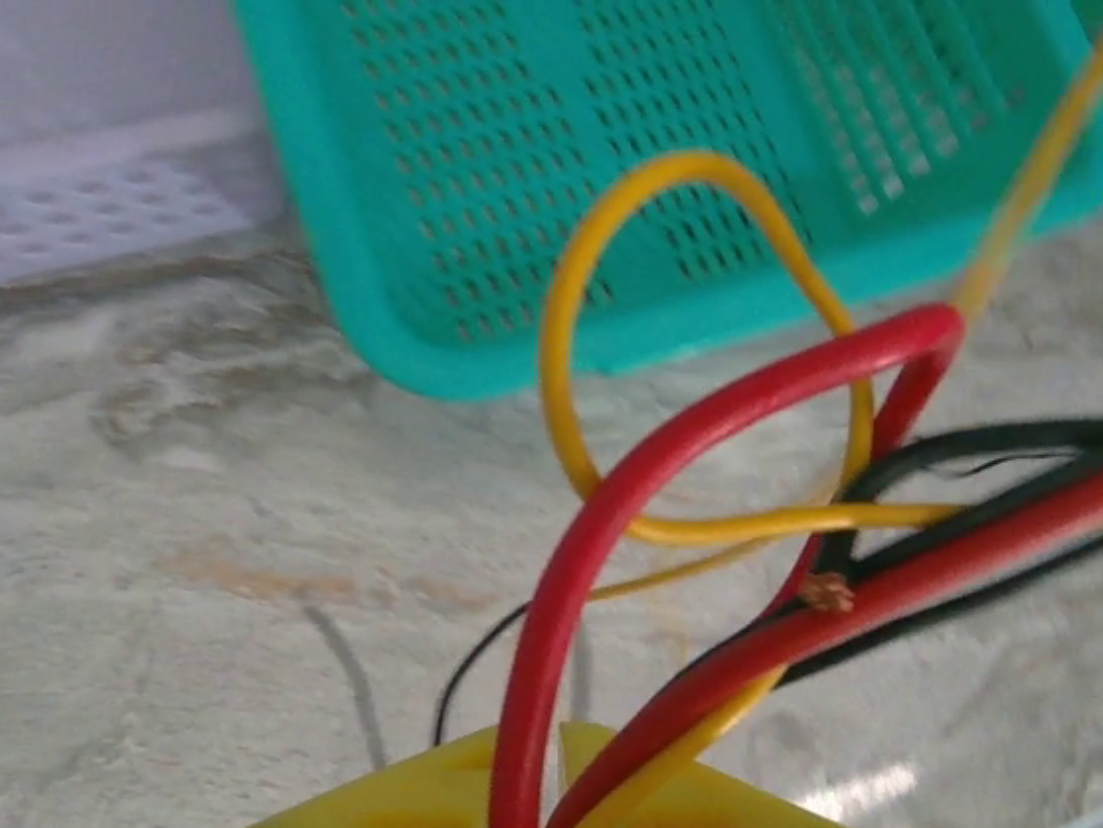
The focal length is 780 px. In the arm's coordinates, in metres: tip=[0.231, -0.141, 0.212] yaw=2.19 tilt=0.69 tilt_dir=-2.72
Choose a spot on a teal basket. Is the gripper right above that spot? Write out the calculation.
Teal basket: at (453, 129)
Where the gripper would land: (455, 691)
Offset right in the image ≈ -0.007 m
Offset up in the image ≈ 0.227 m
Image right, in the arm's axes = (cos(yaw), sin(yaw)) = (cos(2.19), sin(2.19)) = (-0.580, 0.814)
Image up, in the arm's axes = (-sin(yaw), cos(yaw)) = (-0.814, -0.580)
Move = offset right × image right + offset up × image up = -0.007 × (-0.580, 0.814) + 0.227 × (-0.814, -0.580) = (-0.181, -0.137) m
Goal = tip + move = (0.231, -0.141) + (-0.181, -0.137) = (0.050, -0.278) m
Length of the move = √((-0.181)² + (-0.137)²) = 0.227 m
Lined up (within 0.02 m)? 0.227 ≥ 0.02, so no
